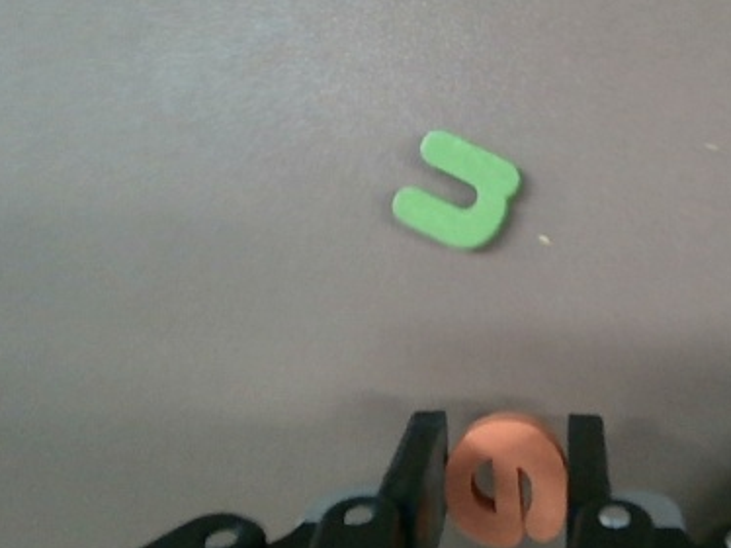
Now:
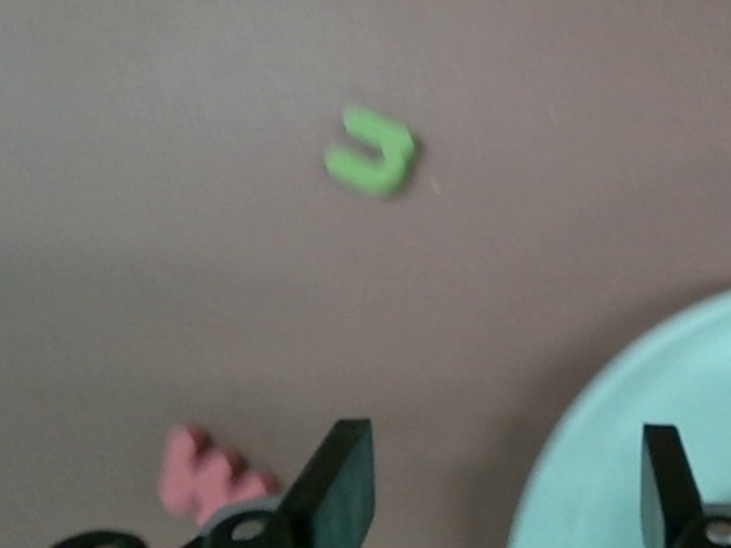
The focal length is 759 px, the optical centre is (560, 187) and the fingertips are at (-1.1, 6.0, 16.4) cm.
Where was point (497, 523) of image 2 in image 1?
out of view
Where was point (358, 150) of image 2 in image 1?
[439, 187]
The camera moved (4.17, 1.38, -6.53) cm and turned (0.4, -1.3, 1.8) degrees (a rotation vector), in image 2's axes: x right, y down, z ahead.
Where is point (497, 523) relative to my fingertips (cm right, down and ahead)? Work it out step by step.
Match in image 1: out of view, so can't triangulate
Estimated depth ≈ 24.5 cm
Right of the camera = (x - centre x) · depth / focal length = (497 - 560) · 24.5 / 759 = -2.0 cm
Down from the camera = (y - centre y) · depth / focal length = (523 - 187) · 24.5 / 759 = 10.8 cm
Offset = (right, down, depth) - fingertips = (-2.0, 10.8, 24.5) - (-1.1, 6.0, 16.4) = (-0.9, 4.8, 8.1) cm
Between the fingers? no
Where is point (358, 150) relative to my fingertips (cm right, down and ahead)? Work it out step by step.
Match in image 1: (439, 187)
Lens distortion: small
Corrected for the turn = (439, 187) rotated by (-0.4, 1.3, -1.8) degrees = (457, 196)
Shift in x = 457 - 358 = 99 px
Pixels from centre = 457 - 560 = -103 px
Depth = (focal length · move right - pixels from centre · move ahead) / shift = (759 · 4.17 - (-103) · (-6.53)) / 99 = (3165.03 - 672.59) / 99 = 2492.44 / 99 = 25.2 cm
Right of the camera = (x - centre x) · depth / focal length = (358 - 560) · 25.2 / 759 = -6.7 cm
Down from the camera = (y - centre y) · depth / focal length = (150 - 187) · 25.2 / 759 = -1.2 cm
Offset = (right, down, depth) - fingertips = (-6.7, -1.2, 25.2) - (-1.1, 6.0, 16.4) = (-5.6, -7.2, 8.8) cm
Between the fingers? no
